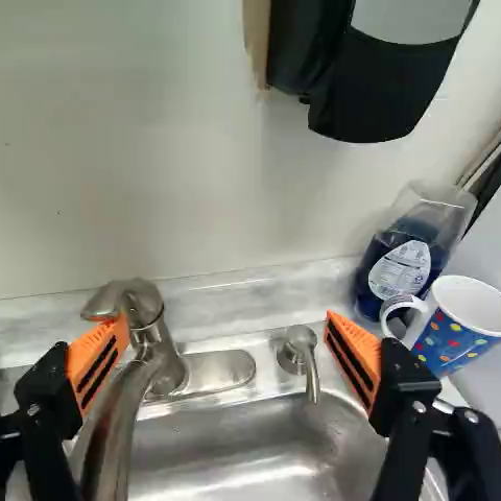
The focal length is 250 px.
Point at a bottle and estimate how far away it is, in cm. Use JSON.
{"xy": [426, 221], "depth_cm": 28.1}
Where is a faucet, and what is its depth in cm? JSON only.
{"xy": [105, 456], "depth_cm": 13.3}
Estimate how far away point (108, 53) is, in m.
0.20
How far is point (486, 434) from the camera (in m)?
0.09
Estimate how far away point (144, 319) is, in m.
0.24
